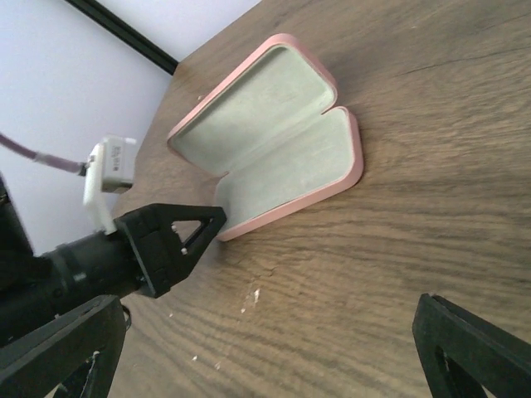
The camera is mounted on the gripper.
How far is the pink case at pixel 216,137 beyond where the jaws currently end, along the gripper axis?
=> Estimated 23.5 cm.
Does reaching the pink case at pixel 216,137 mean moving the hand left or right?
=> My answer: left.
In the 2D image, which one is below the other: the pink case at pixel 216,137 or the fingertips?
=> The fingertips appear below the pink case at pixel 216,137 in the 2D image.
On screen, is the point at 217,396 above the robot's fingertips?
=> No.
